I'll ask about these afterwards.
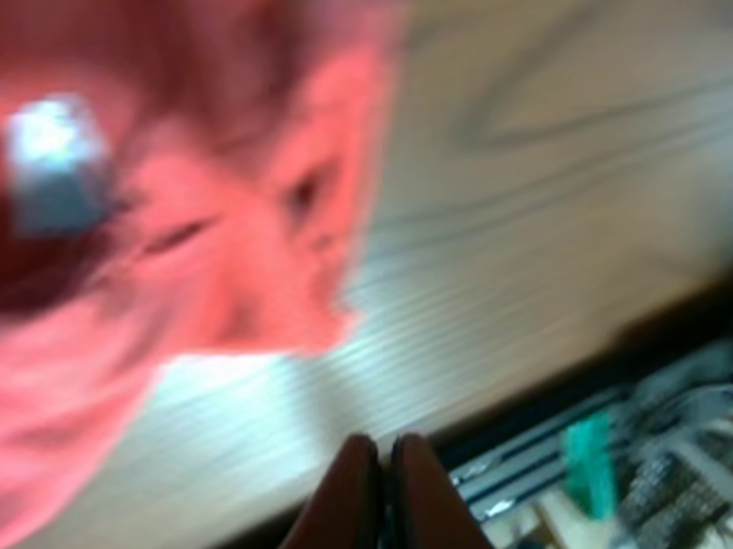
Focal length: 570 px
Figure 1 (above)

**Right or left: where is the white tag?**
left

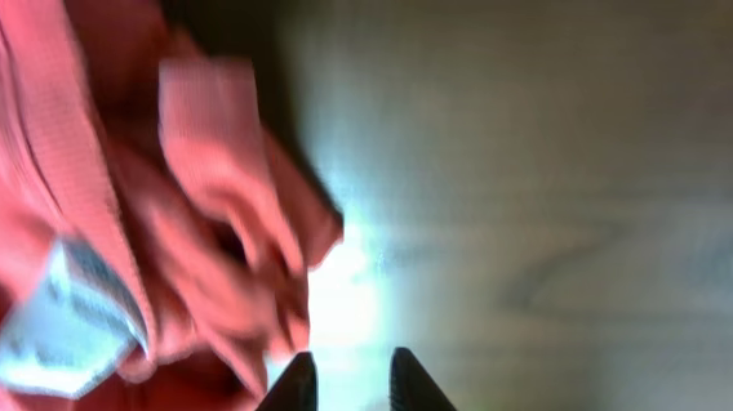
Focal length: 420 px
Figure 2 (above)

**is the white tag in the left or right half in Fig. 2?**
left

